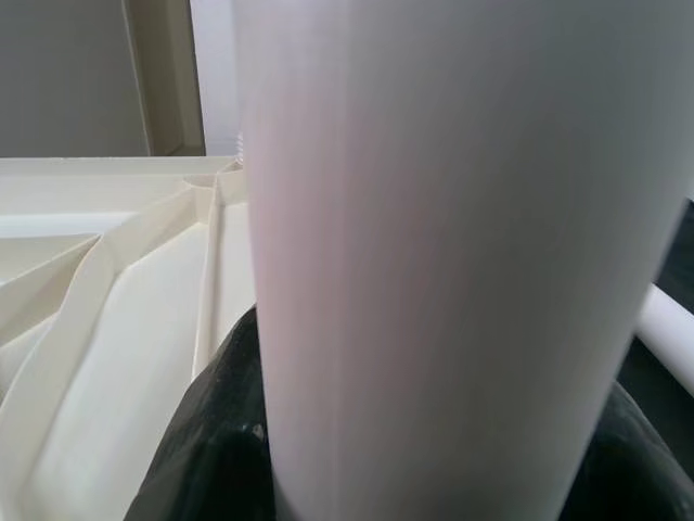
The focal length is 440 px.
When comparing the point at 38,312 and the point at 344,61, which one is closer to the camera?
the point at 344,61

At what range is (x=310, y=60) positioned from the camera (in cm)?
4.5

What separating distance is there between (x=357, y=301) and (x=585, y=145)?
29mm

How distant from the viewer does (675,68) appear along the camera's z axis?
4.3 centimetres

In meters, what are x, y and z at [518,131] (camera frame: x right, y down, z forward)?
(0.017, -0.012, 0.044)

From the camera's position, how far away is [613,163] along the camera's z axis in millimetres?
46

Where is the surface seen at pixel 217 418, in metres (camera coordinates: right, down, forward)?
(-0.017, 0.022, 0.058)

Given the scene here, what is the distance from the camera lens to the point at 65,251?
24.0 centimetres

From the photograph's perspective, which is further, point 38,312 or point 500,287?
point 38,312

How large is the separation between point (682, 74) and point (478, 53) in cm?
2.1

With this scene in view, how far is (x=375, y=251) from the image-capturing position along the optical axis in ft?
0.160

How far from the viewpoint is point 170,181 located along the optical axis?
1.099 ft

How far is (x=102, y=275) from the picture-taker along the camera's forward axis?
25.3 centimetres

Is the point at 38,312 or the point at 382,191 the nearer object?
the point at 382,191

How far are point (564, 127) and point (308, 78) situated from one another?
0.026 meters

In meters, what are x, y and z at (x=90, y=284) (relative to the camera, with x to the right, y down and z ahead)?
(-0.137, 0.016, 0.237)

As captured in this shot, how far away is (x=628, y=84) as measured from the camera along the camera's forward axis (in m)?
0.043

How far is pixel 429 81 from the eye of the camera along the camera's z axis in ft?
0.140

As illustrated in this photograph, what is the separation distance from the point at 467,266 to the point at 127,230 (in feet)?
0.900
